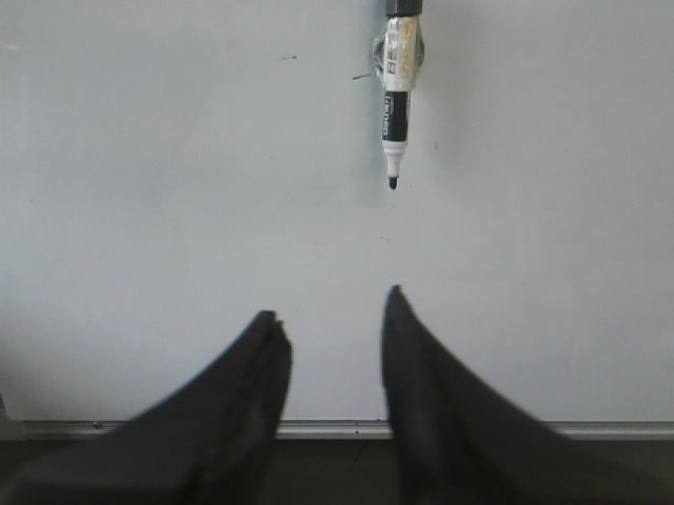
* **gap fingertips the whiteboard located at (193, 173):** 24.4 cm
